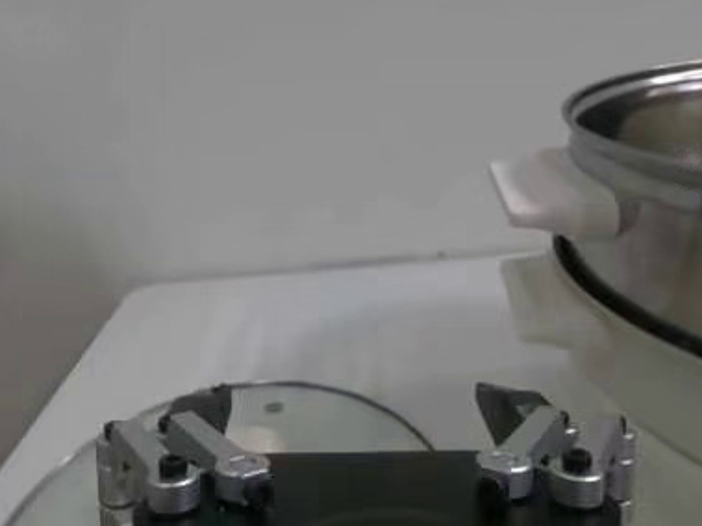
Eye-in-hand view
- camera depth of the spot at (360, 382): 49.3cm
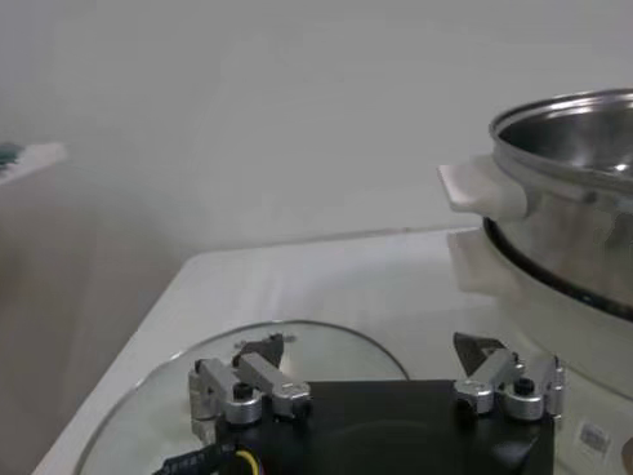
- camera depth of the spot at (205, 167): 65.3cm
